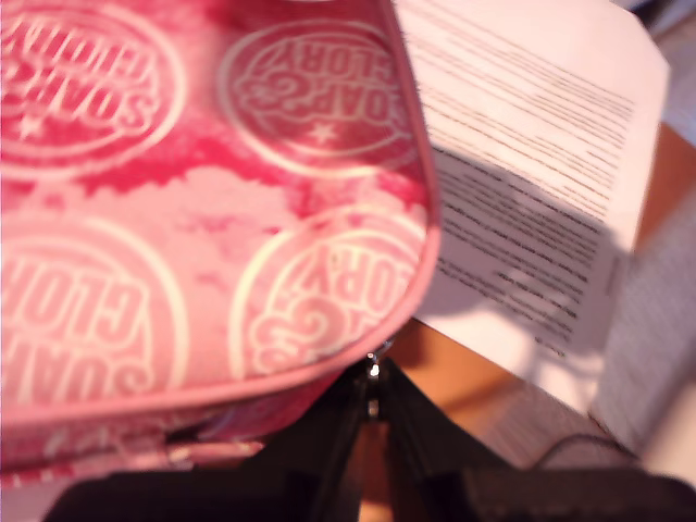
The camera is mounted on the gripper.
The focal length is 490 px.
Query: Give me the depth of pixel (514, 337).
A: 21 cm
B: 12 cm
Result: A
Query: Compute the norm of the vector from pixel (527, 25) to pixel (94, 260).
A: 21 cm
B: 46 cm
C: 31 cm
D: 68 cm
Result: C
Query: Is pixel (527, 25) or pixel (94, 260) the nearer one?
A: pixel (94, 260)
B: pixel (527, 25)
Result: A
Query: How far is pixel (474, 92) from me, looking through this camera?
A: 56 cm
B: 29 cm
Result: B
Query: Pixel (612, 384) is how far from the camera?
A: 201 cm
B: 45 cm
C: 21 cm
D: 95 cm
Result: C
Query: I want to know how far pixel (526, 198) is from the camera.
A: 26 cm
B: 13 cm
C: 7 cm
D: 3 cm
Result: A
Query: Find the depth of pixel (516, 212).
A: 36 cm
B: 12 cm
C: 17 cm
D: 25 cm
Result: D
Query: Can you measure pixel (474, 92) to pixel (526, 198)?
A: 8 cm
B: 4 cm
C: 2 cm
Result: A
